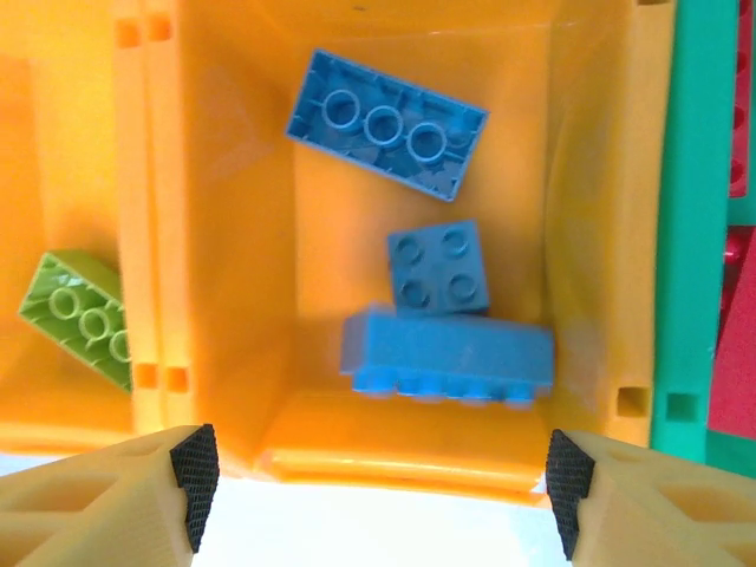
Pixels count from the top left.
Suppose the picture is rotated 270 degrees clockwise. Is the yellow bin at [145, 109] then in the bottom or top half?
bottom
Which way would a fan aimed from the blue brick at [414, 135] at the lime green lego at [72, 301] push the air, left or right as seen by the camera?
left
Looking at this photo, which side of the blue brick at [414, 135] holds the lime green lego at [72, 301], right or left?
left
